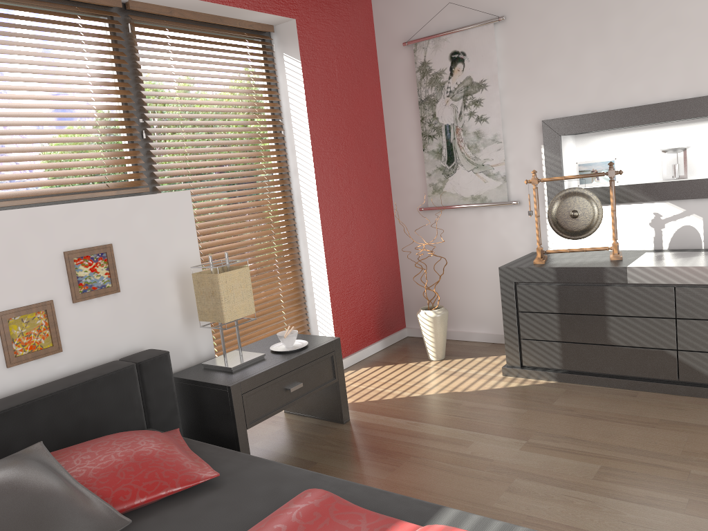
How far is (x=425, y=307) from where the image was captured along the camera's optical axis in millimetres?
3842

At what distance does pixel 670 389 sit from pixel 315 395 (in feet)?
5.52

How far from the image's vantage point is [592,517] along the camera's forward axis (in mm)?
1989

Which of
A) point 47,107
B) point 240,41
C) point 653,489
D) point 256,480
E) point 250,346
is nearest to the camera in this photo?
point 256,480

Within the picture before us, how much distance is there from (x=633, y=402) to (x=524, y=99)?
1.81 metres

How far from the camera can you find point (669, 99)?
125 inches

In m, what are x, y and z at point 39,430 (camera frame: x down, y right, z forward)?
(0.56, -1.06, 2.07)

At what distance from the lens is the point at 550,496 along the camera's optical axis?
2.14m

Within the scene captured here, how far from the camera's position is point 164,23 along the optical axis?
3.00m

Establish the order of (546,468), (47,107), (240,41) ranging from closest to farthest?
1. (546,468)
2. (47,107)
3. (240,41)

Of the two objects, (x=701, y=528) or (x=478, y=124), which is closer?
(x=701, y=528)

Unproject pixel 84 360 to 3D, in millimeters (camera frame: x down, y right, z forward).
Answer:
(371, -1053, 2391)

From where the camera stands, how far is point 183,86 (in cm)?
313

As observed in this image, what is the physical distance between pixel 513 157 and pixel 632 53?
0.84 meters

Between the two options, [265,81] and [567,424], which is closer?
[567,424]

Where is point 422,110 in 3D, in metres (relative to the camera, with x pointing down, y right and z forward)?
(-1.02, 0.45, 4.01)

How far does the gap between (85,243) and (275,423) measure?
1.29m

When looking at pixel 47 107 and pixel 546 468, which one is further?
pixel 47 107

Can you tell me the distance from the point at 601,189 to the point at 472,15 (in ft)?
4.28

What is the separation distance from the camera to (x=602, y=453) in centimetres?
240

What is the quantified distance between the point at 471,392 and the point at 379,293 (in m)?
1.17

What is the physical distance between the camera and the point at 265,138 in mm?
3645

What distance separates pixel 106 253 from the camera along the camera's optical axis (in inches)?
96.9
